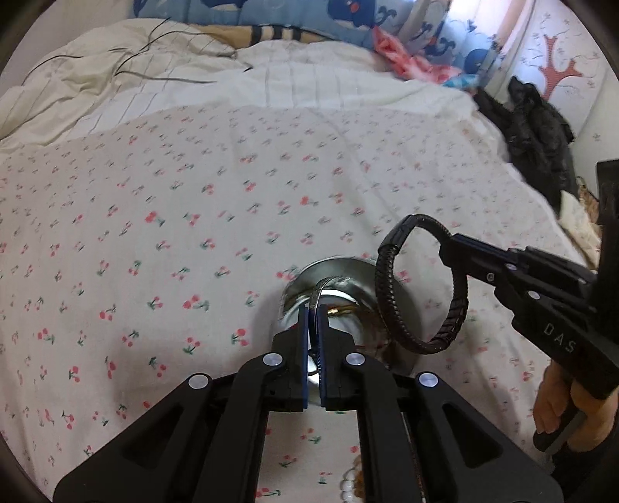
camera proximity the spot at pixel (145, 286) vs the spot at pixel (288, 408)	the spot at pixel (288, 408)
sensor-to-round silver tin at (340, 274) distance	17.2 cm
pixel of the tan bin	no tan bin in view
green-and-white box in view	false
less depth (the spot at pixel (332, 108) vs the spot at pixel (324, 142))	the spot at pixel (324, 142)
